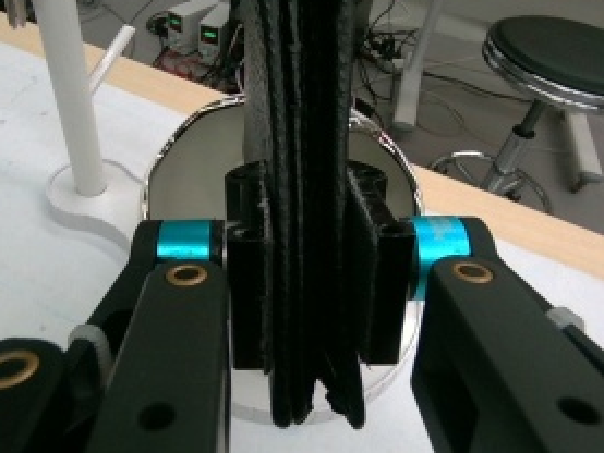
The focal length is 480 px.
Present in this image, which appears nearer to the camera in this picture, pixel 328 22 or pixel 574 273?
pixel 328 22

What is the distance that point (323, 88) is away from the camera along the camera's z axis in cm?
7.8

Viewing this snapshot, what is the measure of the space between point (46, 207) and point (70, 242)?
39 millimetres

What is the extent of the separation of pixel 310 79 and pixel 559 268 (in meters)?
0.329

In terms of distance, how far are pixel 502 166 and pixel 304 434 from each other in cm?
104.1

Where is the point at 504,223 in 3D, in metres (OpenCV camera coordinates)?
(0.163, -0.003, 0.397)

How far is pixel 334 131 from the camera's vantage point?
0.266ft

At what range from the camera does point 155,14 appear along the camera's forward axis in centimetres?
198.6

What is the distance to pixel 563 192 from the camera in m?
1.505

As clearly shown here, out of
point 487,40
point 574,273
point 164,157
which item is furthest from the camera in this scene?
point 487,40

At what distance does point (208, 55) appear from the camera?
175.1 cm

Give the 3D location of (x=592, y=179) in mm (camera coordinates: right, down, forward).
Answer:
(863, -140, 1485)

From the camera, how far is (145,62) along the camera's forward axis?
174.3 centimetres

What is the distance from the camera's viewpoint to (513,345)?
0.202 ft

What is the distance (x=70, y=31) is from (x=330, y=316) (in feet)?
0.710

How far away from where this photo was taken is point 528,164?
5.179 ft

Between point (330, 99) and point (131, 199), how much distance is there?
258 mm

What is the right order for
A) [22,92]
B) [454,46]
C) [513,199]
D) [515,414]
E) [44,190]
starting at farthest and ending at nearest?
[454,46] > [513,199] > [22,92] > [44,190] > [515,414]

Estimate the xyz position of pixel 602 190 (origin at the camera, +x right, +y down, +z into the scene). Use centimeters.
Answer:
(92.9, -11.2, 154.4)

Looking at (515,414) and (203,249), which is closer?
(515,414)

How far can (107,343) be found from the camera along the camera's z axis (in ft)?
0.234

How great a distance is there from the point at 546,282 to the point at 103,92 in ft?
1.256

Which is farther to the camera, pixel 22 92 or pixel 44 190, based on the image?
pixel 22 92
